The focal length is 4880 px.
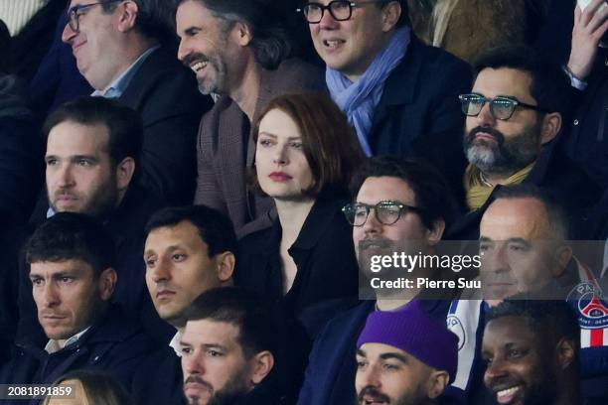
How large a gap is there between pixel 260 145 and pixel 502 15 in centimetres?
137

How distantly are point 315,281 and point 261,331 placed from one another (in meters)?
0.58

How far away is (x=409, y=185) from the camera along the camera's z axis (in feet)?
56.7

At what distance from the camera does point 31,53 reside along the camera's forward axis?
22141mm

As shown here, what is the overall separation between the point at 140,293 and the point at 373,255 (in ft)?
6.08

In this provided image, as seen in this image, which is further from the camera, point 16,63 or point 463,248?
point 16,63

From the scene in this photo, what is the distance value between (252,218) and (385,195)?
196cm

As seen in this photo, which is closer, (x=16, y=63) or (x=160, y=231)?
(x=160, y=231)

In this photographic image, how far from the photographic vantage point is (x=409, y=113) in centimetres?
1847

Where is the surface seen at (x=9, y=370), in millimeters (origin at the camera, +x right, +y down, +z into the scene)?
(-1152, 658, 19078)

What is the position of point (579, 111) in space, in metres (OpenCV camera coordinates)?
(1.00, -0.33, 17.77)

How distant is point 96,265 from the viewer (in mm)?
18750

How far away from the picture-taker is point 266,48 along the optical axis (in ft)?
63.3

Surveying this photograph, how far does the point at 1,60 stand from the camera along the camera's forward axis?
20.9 meters

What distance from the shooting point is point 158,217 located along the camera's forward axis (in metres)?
18.5

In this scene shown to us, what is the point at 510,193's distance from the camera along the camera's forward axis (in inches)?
667

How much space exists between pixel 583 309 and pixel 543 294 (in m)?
0.15

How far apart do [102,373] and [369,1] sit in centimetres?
191

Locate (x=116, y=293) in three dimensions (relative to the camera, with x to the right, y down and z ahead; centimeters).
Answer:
(-73, 35, 1895)

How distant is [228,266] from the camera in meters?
18.2

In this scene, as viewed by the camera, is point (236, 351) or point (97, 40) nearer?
point (236, 351)
